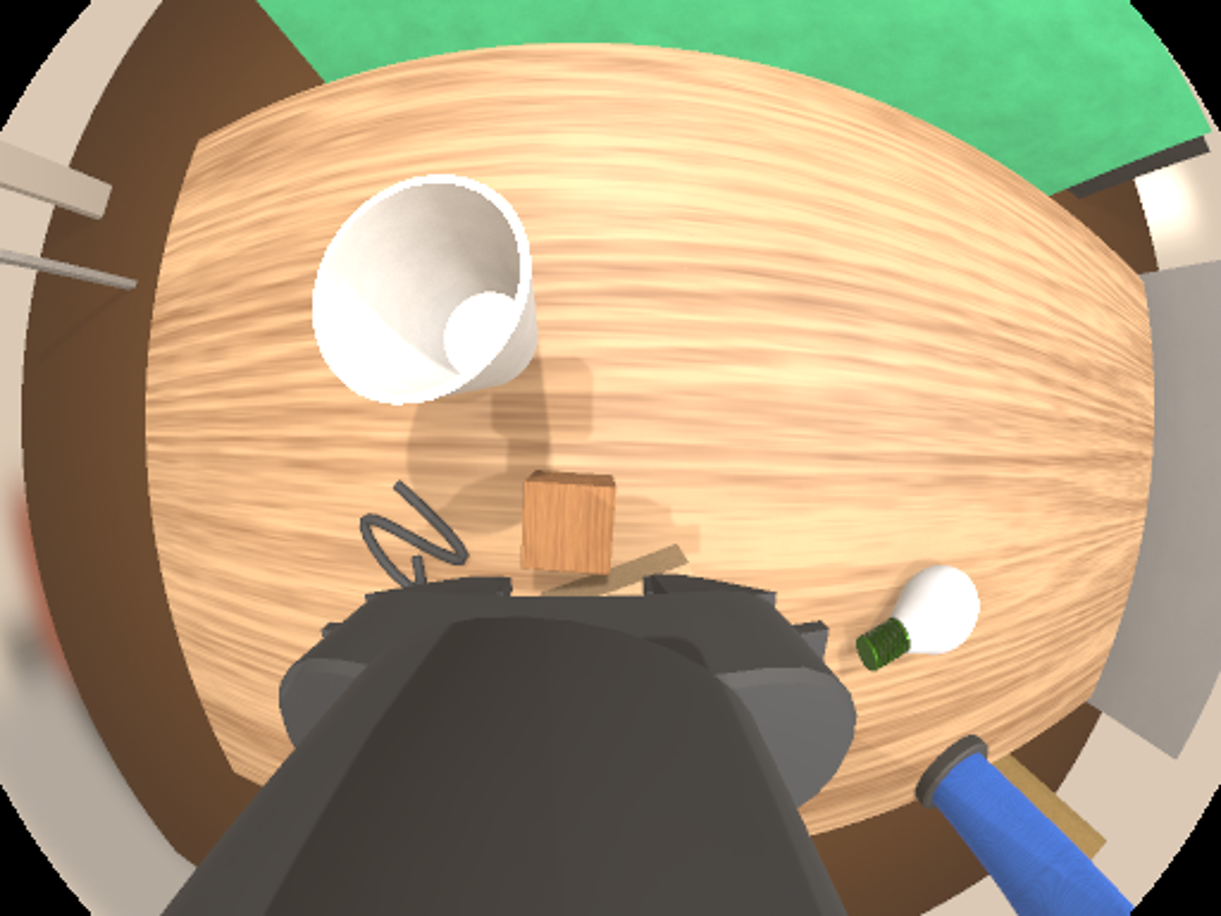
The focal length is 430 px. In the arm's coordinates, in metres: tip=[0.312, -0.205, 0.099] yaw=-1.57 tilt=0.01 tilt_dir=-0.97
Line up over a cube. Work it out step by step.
Cube: at (568, 521)
Where the gripper would land: (580, 548)
Error right in the image ≈ -0.004 m
Error up in the image ≈ 0.012 m
Image right, in the arm's axes = (cos(yaw), sin(yaw)) = (cos(-1.57), sin(-1.57)) = (0.001, -1.000)
Image up, in the arm's axes = (-sin(yaw), cos(yaw)) = (1.000, 0.001)
Move = error right × image right + error up × image up = -0.004 × (0.001, -1.000) + 0.012 × (1.000, 0.001) = (0.012, 0.004) m
New position = tip + move = (0.312, -0.205) + (0.012, 0.004) = (0.324, -0.201) m
Length of the move = √(0.012² + 0.004²) = 0.013 m
Already lined up (within 0.02 m)? 0.013 < 0.02, so yes
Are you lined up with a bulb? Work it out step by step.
Bulb: at (924, 619)
Where the gripper would land: (580, 548)
Error right in the image ≈ 0.194 m
Error up in the image ≈ -0.059 m
Image right, in the arm's axes = (cos(yaw), sin(yaw)) = (cos(-1.57), sin(-1.57)) = (0.001, -1.000)
Image up, in the arm's axes = (-sin(yaw), cos(yaw)) = (1.000, 0.001)
Move = error right × image right + error up × image up = 0.194 × (0.001, -1.000) + (-0.059) × (1.000, 0.001) = (-0.059, -0.194) m
New position = tip + move = (0.312, -0.205) + (-0.059, -0.194) = (0.253, -0.399) m
Length of the move = √((-0.059)² + (-0.194)²) = 0.203 m
Lined up (within 0.02 m)? 0.203 ≥ 0.02, so no
